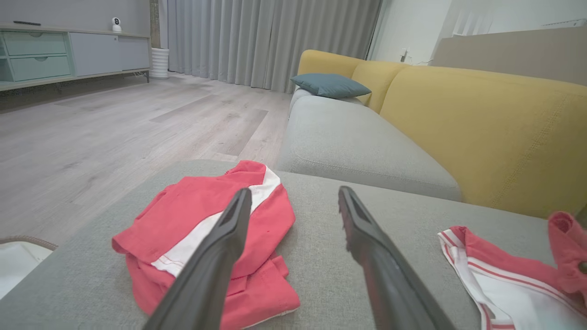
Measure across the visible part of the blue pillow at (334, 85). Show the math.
Actual span ≈ 53.7 cm
Endpoints: (297, 84), (366, 87)
Span in the image = √((366 − 297)² + (87 − 84)²) = 69 px
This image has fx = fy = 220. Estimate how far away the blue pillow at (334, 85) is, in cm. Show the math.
Depth = focal length × actual span ÷ span in the image = 220 × 53.7 ÷ 69 = 171.2 cm
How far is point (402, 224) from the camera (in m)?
0.355
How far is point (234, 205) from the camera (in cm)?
9.0
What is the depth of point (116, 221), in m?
0.289
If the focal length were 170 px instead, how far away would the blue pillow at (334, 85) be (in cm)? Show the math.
Depth = focal length × actual span ÷ span in the image = 170 × 53.7 ÷ 69 = 132.3 cm
